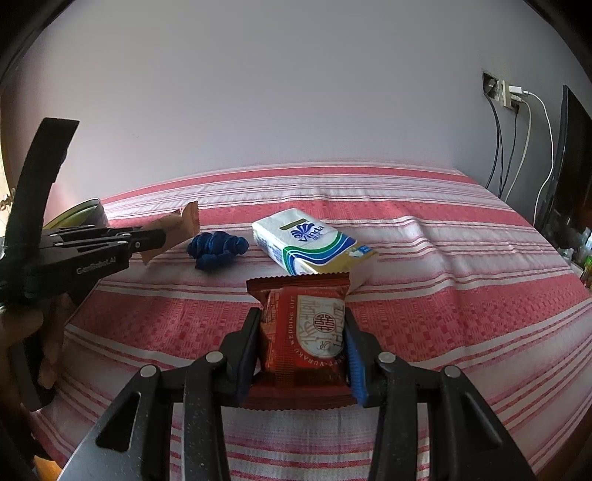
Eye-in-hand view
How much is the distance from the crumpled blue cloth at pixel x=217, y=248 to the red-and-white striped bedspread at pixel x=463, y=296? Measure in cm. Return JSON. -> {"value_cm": 20.6}
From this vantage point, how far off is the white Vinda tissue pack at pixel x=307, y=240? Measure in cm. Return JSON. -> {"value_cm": 16.9}
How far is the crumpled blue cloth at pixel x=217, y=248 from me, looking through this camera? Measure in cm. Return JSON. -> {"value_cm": 18.0}
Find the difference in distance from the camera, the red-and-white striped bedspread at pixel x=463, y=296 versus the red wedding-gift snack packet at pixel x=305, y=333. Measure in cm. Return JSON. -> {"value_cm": 5.9}
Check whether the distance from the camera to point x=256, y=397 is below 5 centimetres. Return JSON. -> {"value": false}
